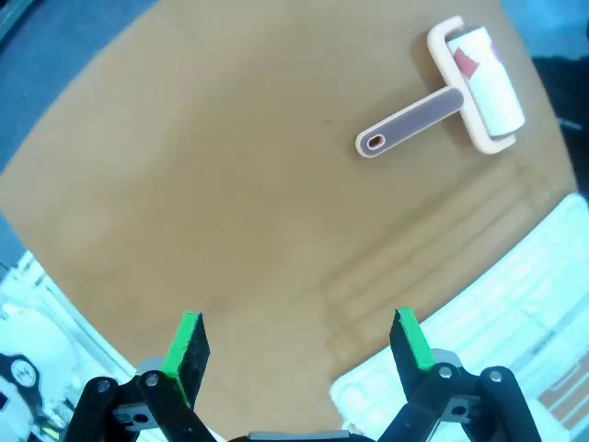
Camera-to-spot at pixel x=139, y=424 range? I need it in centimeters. Around 8.5cm.
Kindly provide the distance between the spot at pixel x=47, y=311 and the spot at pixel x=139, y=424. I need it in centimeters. Around 43.3cm.
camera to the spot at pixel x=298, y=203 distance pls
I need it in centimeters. Around 30.9cm.
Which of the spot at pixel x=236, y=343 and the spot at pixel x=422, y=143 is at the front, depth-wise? The spot at pixel x=422, y=143.
